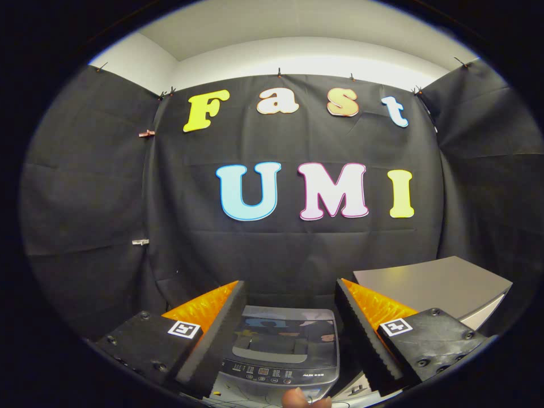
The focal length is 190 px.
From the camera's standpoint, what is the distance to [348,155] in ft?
2.631

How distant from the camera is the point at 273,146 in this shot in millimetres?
847

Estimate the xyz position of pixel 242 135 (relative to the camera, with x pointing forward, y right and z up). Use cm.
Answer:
(87.1, -15.3, 39.3)

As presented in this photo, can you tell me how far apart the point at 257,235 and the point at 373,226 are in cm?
54.0

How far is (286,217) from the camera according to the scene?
0.815 metres

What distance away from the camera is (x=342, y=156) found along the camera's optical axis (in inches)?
31.69

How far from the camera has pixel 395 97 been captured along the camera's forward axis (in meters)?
0.783

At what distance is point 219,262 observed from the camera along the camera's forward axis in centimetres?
84.2

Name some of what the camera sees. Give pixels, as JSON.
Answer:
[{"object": "small grey top-loading washing machine", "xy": [280, 351]}]

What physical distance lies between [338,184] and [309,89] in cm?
66.3

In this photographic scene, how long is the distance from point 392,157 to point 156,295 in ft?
5.352

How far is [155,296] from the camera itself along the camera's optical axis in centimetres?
84.6

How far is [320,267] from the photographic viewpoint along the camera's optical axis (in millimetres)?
782

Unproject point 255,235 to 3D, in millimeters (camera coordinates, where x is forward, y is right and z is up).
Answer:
(827, -75, -162)

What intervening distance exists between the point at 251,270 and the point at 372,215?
0.642 meters
